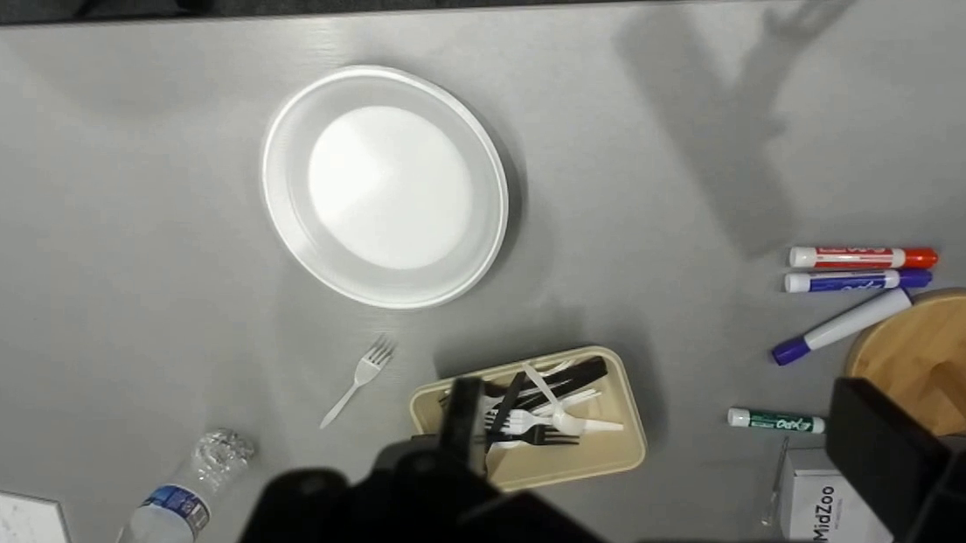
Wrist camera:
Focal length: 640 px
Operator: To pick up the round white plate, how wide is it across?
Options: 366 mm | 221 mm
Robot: 221 mm
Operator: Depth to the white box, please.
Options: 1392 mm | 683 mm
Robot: 683 mm
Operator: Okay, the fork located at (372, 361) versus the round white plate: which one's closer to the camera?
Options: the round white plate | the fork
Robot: the round white plate
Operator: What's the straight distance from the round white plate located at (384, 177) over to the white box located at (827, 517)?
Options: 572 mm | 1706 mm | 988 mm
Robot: 572 mm
